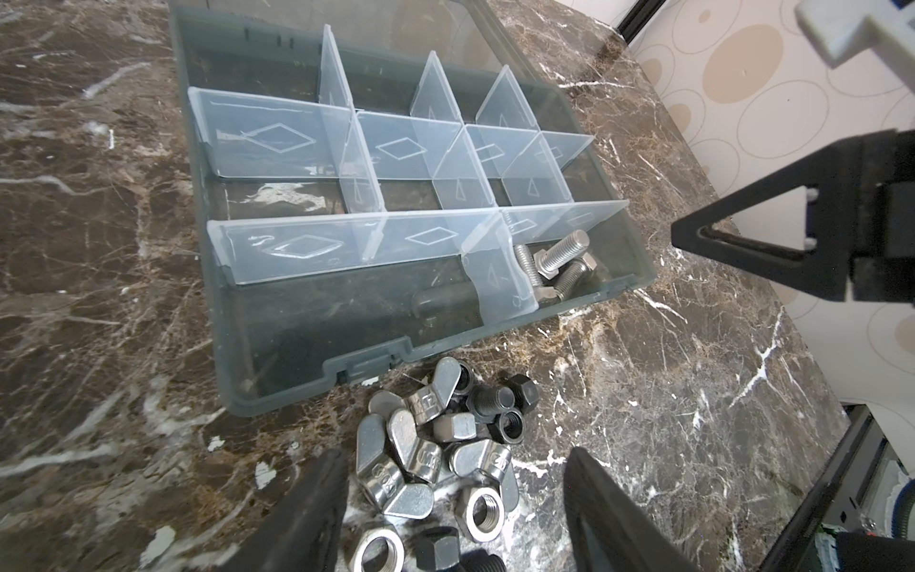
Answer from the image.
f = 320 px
### Say someone nudges the dark grey plastic organizer box at (303, 141) straight away from the middle of the picture. Would it slide left or right?
Left.

### If the long silver screw at (570, 247) were put where the dark fastener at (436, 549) is and the dark fastener where the long silver screw at (570, 247) is, would the dark fastener be moving toward the camera?
No.

### With equal real widths, which would appear wider in the image: the long silver screw at (570, 247) or the dark fastener?
The dark fastener.

